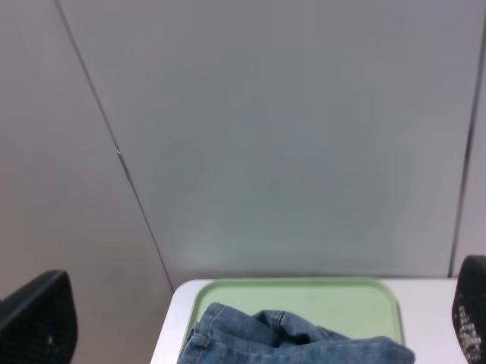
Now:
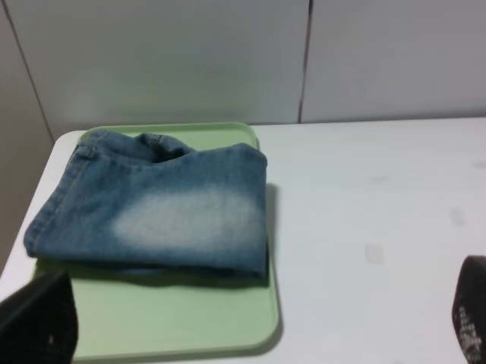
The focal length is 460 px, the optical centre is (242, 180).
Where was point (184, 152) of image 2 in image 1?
[310, 339]
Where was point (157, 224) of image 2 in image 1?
out of view
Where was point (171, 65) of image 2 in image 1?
[292, 219]
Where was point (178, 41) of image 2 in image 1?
[301, 197]
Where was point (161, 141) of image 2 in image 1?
[283, 322]
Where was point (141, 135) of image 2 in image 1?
[261, 313]
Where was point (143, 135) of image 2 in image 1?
[262, 313]
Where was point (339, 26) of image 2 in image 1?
out of view
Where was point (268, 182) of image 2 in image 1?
out of view
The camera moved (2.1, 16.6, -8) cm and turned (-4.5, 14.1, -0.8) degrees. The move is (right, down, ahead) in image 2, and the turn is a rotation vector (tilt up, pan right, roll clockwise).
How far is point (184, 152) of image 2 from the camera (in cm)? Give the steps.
Same point in image 1: (310, 339)
Lens distortion: small
With the camera's turn undone = (310, 339) rotated by (4.5, -14.1, 0.8) degrees = (194, 299)
Disparity in y = 299 − 152 = 147 px
Pixels from centre = 299 − 180 = 119 px
Depth = (focal length × move down − pixels from centre × move ahead) ÷ disparity = (460 × 16.6 − 119 × (-8)) ÷ 147 = (7636 − (-952)) ÷ 147 = 8588 ÷ 147 = 58.4 cm
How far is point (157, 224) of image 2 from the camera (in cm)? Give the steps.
Same point in image 1: out of view, so can't triangulate
Depth by eye ≈ 49.6 cm
